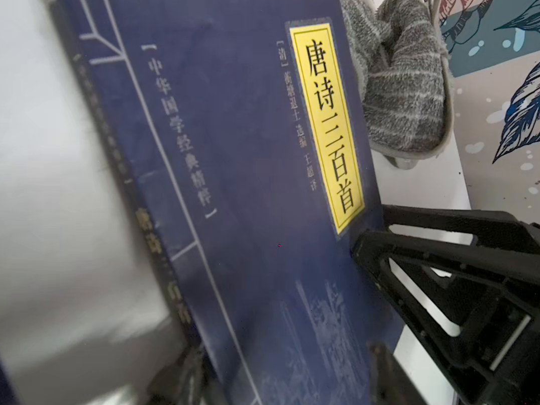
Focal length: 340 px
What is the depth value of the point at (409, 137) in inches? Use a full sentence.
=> From the lens, the point at (409, 137) is about 8 in away.
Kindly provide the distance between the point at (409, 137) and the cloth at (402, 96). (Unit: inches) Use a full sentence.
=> The 3D distance between the point at (409, 137) and the cloth at (402, 96) comes to 1 in.
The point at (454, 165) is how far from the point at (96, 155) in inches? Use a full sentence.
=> The distance separating the point at (96, 155) and the point at (454, 165) is roughly 19 in.
